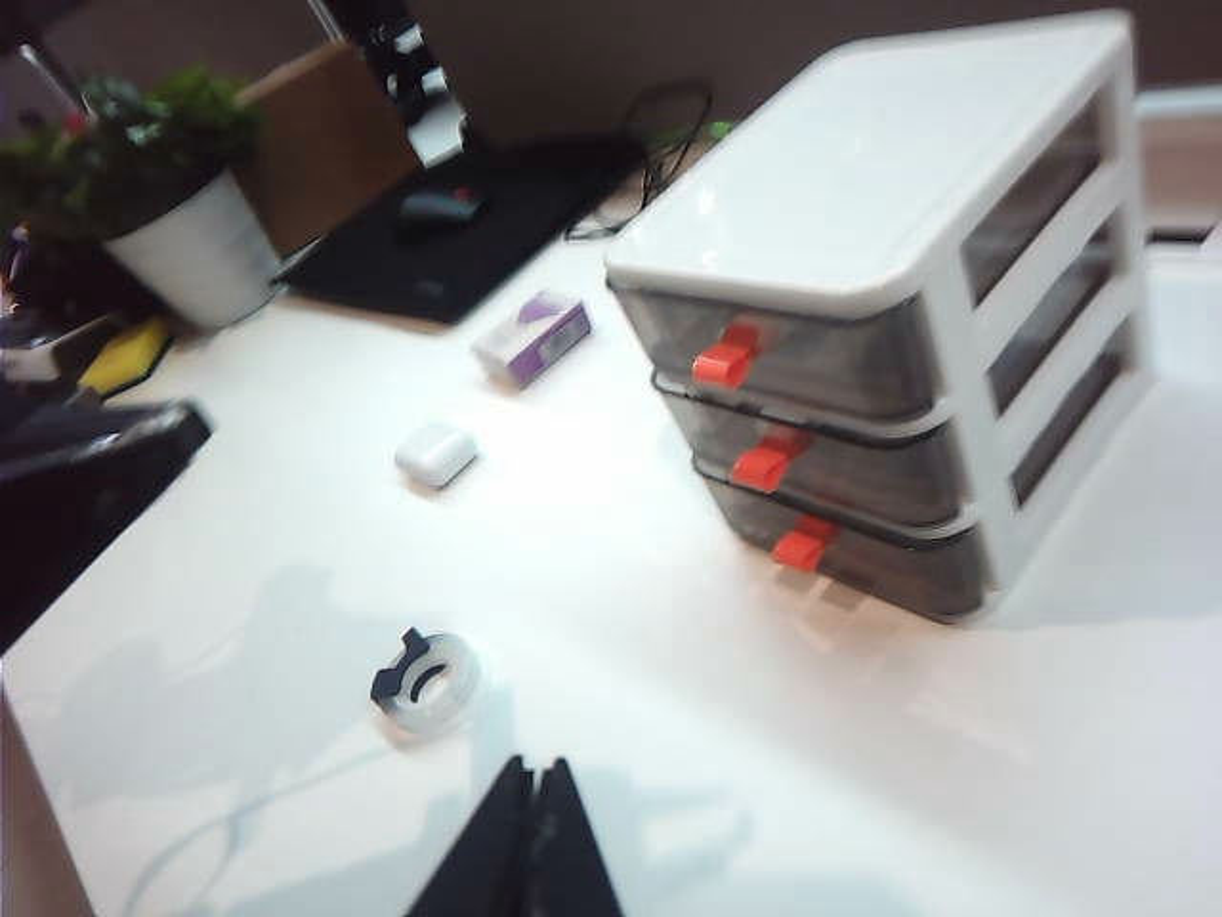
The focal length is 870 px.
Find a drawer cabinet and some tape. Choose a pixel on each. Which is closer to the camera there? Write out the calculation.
Drawer cabinet: at (900, 306), depth ≈ 25.1 cm
Tape: at (426, 682), depth ≈ 42.6 cm
Compare the depths: 25.1 < 42.6
Answer: drawer cabinet
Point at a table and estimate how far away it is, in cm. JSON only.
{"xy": [631, 631], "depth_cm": 40.2}
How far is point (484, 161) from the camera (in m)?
0.98
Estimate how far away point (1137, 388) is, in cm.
37.6
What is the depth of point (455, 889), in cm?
7.8
